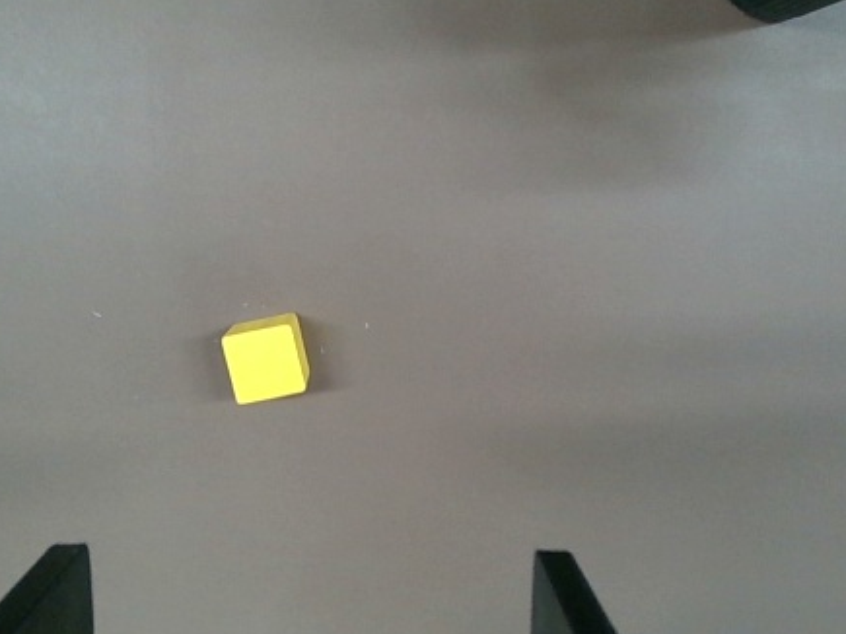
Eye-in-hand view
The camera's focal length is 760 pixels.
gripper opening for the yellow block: 5.3cm
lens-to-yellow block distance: 51.5cm
